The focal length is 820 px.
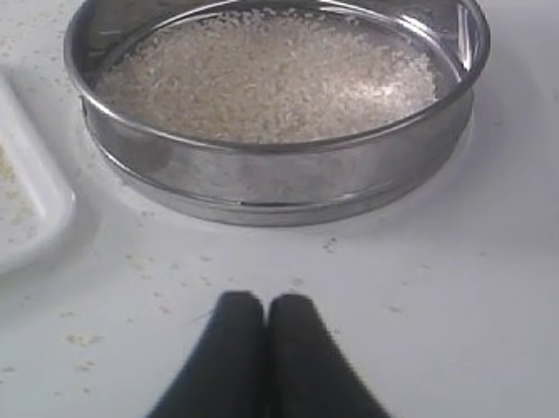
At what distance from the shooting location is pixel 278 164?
1.098 ft

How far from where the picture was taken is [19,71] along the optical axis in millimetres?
458

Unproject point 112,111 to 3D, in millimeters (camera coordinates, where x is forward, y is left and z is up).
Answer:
(350, 72, 42)

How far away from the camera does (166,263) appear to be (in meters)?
0.347

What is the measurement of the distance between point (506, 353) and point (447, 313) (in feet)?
0.086

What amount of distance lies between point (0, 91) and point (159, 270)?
15.6cm

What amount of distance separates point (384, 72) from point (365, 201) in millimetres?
110

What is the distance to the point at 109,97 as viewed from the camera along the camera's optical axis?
1.383 feet

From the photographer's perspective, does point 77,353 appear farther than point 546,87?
No

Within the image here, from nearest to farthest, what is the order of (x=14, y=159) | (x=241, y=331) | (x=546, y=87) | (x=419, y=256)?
(x=241, y=331), (x=419, y=256), (x=14, y=159), (x=546, y=87)

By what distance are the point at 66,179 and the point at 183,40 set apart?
0.126 metres

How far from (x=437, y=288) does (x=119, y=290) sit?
0.128 metres

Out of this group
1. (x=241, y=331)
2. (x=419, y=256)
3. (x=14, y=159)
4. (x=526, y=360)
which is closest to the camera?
(x=241, y=331)

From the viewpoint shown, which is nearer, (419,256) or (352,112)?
(419,256)

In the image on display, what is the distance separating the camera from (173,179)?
0.356 metres

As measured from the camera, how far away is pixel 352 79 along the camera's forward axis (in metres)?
0.439

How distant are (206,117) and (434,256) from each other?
136 millimetres

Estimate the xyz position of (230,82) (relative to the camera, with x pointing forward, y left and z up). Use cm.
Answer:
(43.7, 2.6, 6.8)

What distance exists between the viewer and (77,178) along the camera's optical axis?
38.8cm

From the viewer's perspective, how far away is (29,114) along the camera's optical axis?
0.427m

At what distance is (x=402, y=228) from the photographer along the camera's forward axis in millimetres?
363

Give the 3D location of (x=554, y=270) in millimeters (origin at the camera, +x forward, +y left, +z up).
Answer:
(344, -112, -24)

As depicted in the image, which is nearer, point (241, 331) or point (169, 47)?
point (241, 331)
